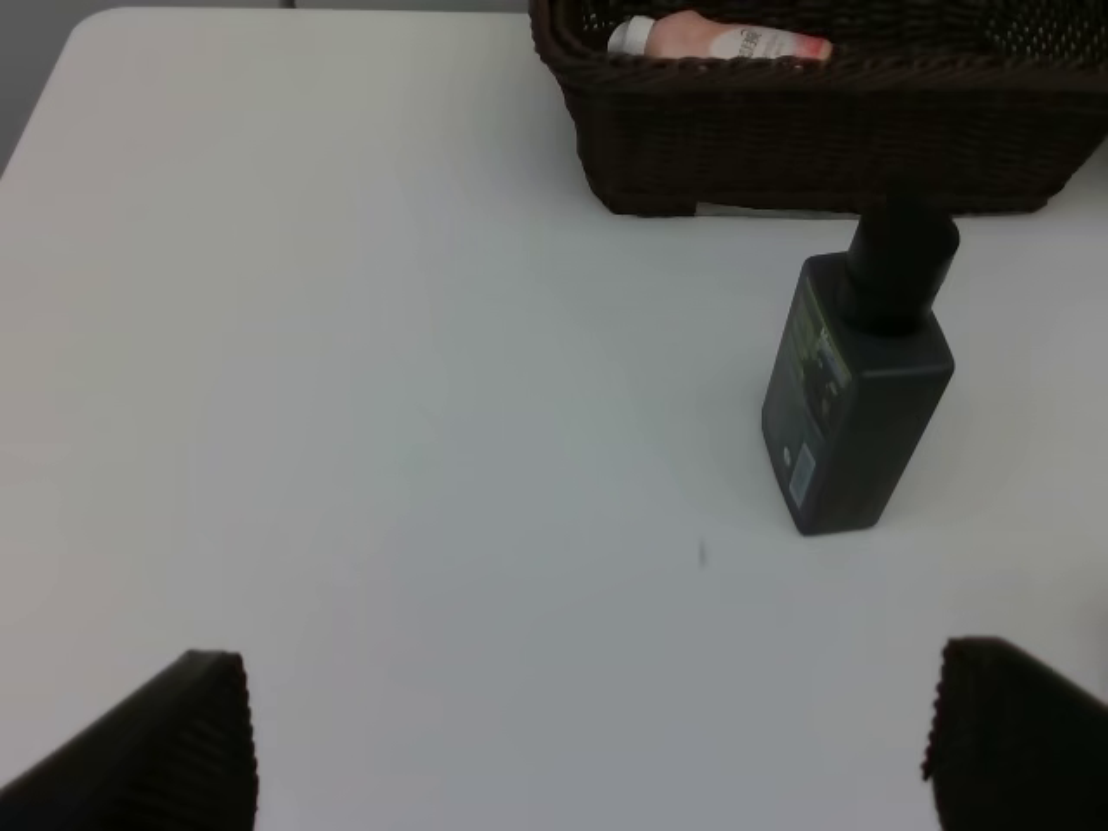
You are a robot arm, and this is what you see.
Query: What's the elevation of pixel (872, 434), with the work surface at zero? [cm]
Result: 7.0 cm
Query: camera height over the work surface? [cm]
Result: 36.6 cm
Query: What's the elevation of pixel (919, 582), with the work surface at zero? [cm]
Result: 0.0 cm
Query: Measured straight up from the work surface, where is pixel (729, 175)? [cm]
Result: 4.1 cm
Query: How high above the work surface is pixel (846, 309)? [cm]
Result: 10.9 cm
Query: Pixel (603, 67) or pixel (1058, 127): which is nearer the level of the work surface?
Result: pixel (1058, 127)
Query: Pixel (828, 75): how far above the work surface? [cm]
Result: 11.3 cm
